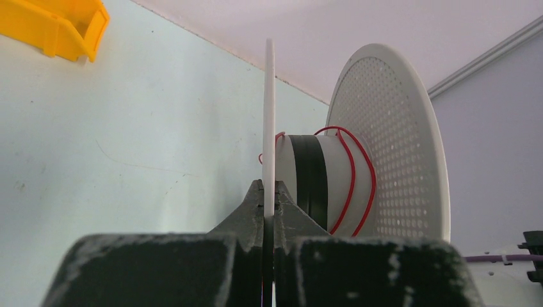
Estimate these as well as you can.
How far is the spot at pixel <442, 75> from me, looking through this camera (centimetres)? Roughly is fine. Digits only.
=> 92
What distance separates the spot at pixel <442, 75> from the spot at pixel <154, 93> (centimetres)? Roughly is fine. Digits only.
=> 91
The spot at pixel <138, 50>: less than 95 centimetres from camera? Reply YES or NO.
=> YES
